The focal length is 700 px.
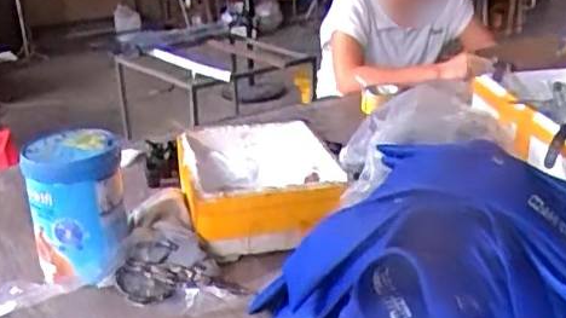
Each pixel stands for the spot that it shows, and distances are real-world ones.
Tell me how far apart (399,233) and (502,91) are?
1.992ft

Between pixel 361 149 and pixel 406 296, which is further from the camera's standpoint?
pixel 361 149

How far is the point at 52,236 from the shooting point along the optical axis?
3.073ft

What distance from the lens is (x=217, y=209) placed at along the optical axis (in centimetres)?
98.9

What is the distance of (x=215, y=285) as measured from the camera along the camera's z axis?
924mm

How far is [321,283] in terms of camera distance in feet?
2.707

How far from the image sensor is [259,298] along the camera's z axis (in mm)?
890

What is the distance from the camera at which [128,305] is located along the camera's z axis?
3.057 feet

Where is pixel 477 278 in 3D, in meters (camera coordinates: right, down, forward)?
(0.191, 0.118, 0.689)

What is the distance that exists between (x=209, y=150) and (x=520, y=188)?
1.986ft

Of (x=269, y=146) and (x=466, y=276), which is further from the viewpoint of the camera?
(x=269, y=146)

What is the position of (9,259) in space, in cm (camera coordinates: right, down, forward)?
(-40.2, 14.7, 102.6)

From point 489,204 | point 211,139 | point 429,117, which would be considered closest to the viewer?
point 489,204

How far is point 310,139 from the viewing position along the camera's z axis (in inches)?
45.64

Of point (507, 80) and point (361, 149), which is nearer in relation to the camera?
point (361, 149)

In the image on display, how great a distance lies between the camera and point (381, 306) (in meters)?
0.747

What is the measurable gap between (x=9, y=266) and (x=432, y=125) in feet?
2.198

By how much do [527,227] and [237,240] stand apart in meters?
0.453

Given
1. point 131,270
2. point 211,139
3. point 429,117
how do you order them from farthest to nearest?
point 211,139 > point 429,117 > point 131,270

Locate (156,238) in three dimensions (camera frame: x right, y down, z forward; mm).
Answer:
(-177, 112, 980)

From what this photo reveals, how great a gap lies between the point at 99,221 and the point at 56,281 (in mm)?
106

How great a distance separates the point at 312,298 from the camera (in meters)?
0.822

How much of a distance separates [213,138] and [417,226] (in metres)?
0.576
